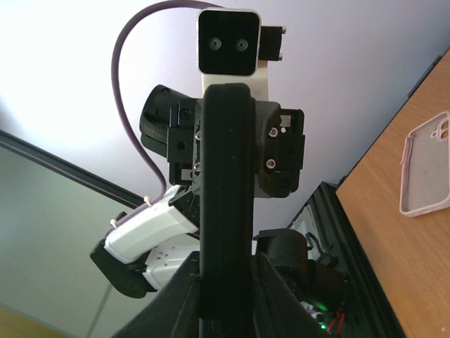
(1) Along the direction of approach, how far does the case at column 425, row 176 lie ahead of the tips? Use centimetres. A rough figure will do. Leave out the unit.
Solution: 26
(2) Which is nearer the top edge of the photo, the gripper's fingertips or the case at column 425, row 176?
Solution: the case at column 425, row 176
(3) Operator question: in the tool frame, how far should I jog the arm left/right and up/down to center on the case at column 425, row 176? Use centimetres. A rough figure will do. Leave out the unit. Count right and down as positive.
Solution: 27, 11
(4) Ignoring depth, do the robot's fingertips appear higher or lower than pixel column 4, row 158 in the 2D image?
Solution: lower
